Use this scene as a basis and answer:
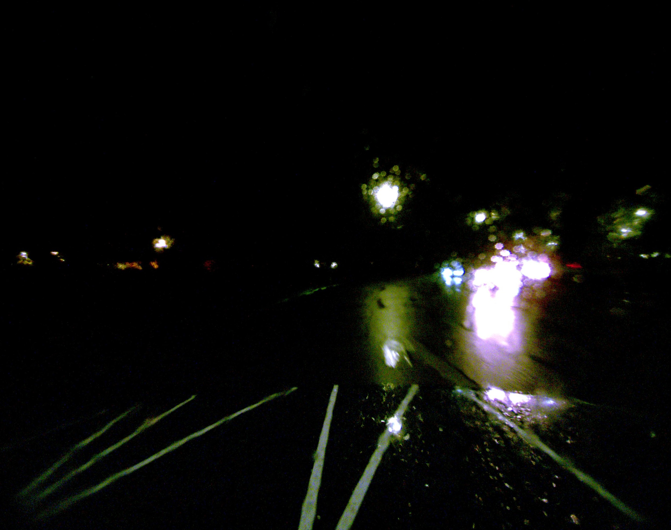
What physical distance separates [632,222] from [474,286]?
37.9 feet

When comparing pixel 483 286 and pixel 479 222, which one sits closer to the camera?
pixel 483 286

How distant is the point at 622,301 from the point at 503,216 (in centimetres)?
1333

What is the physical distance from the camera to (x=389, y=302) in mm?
10427

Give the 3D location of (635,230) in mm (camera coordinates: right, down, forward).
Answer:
(20582, -2553, 16236)

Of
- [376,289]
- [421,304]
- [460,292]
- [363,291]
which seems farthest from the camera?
[376,289]

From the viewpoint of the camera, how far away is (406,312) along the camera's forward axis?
8280 millimetres

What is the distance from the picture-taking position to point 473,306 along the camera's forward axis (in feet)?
29.8

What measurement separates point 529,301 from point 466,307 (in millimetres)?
3145

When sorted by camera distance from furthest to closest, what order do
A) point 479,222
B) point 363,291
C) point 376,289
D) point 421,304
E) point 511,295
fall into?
point 479,222
point 376,289
point 363,291
point 511,295
point 421,304

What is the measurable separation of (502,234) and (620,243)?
3187cm

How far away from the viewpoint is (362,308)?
9.26m

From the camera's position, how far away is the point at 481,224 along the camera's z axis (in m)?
47.0

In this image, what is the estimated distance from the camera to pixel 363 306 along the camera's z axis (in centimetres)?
980

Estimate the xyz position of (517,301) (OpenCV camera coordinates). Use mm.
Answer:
(7571, 1435, 9868)

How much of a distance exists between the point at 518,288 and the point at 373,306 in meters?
12.1

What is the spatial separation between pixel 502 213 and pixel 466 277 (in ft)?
33.7

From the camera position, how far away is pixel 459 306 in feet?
30.1

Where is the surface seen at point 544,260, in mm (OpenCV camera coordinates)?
(68961, -2486, 78384)

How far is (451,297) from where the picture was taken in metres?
11.5

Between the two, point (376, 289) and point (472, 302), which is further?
point (376, 289)

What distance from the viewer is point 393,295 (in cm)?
1307
